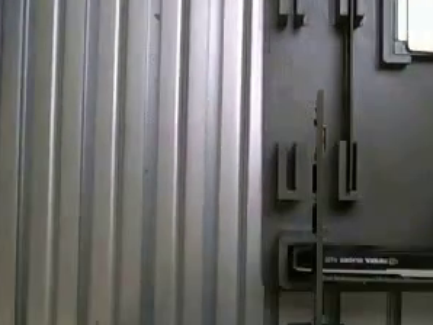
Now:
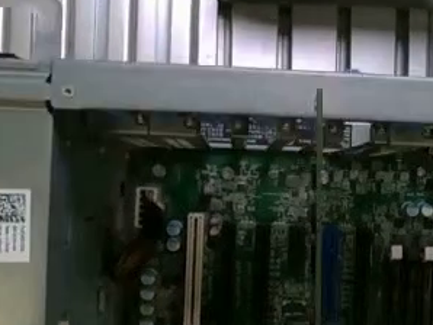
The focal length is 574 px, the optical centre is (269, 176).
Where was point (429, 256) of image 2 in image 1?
out of view
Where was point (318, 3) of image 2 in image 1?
[368, 291]
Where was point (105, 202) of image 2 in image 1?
out of view
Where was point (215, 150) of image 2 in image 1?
out of view
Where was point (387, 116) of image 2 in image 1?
out of view
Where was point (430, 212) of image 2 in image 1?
out of view
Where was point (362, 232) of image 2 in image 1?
out of view
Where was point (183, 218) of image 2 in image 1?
out of view
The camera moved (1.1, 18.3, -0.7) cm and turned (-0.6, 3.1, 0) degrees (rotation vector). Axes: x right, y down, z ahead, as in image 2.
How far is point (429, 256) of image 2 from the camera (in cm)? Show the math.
Same point in image 1: out of view, so can't triangulate
Depth ≈ 34.1 cm
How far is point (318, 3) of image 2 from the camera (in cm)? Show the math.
Same point in image 1: (368, 291)
Lens distortion: small
Corrected for the turn = (368, 291) rotated by (0.6, -3.1, 0) degrees = (336, 284)
Shift in y = 284 − 3 = 281 px
Pixels from centre = 284 − 176 = 108 px
Depth = (focal length × move down − pixels from centre × move ahead) ÷ shift = (574 × 18.3 − 108 × (-0.7)) ÷ 281 = (10504.2 − (-75.6)) ÷ 281 = 10579.8 ÷ 281 = 37.7 cm
